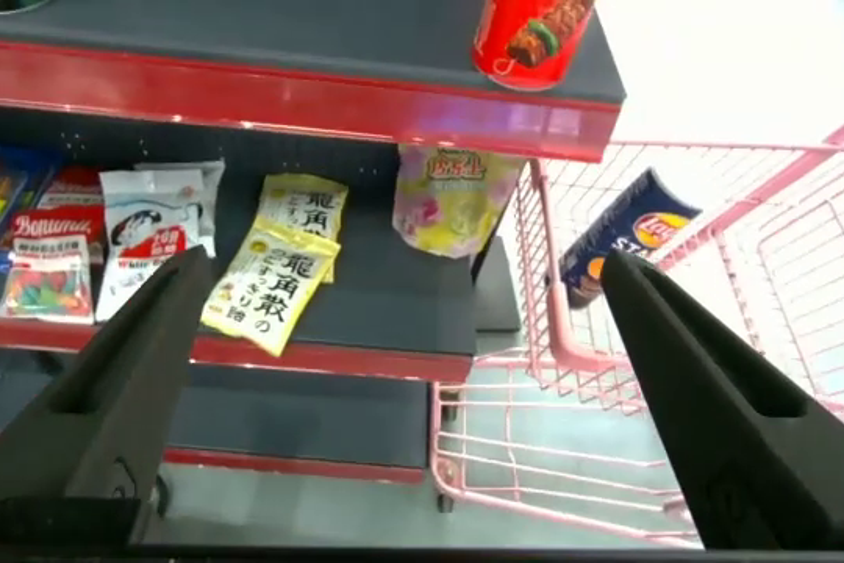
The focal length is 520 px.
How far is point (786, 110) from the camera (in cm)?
195.5
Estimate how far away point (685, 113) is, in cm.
190.7
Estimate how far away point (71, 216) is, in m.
0.705
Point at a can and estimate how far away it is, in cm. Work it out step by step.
Pixel: (530, 30)
Endpoints: (474, 45), (577, 45)
Size in pixels = 577 - 474 = 103 px
Physical size ≈ 6.2 cm
Distance from the camera = focal length · physical size / size in pixels = 520 · 6.2 / 103 = 31.3 cm
